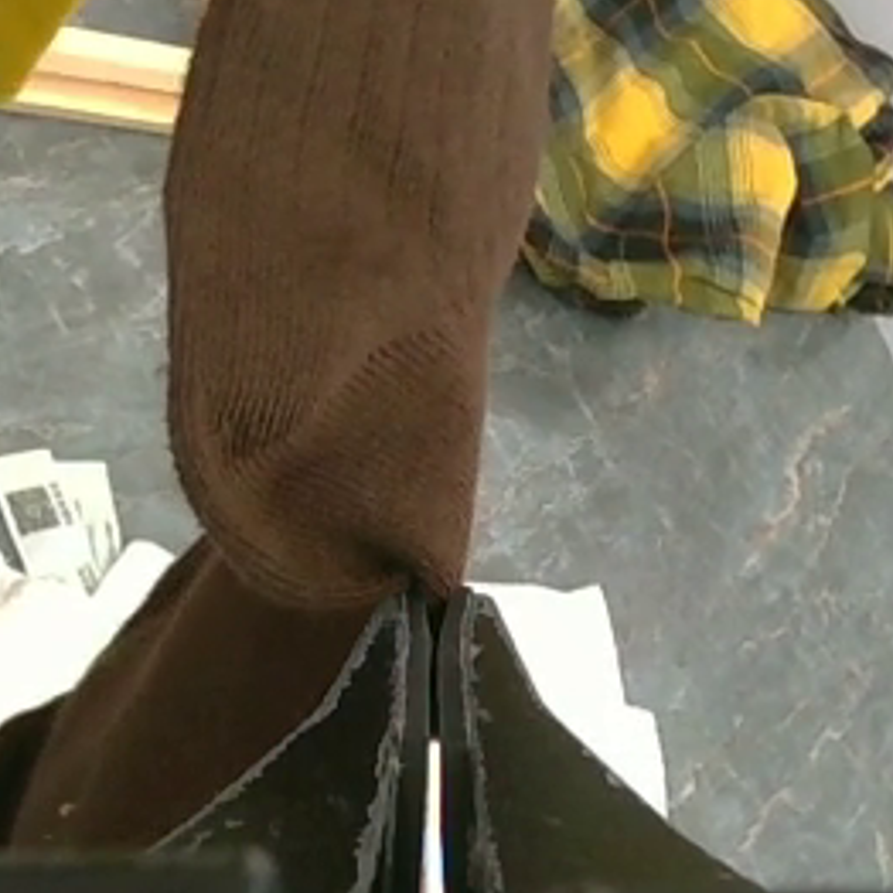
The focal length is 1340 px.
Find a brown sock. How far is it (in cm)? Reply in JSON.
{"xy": [359, 127], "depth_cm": 14.4}
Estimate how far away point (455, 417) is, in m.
0.149
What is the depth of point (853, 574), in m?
0.743
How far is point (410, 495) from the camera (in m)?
0.144
